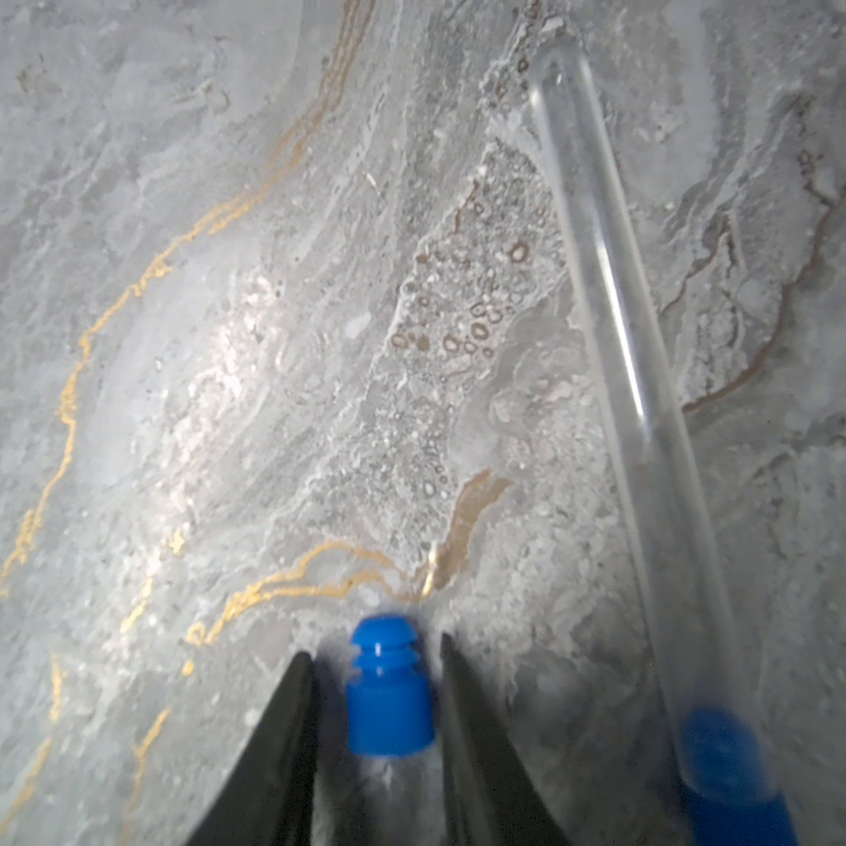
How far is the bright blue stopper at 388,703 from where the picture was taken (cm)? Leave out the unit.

8.8

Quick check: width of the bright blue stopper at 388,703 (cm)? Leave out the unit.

1.6

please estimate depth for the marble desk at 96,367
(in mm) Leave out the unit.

108

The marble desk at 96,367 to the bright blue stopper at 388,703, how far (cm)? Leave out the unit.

9.2

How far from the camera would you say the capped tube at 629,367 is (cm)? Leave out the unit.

10.5

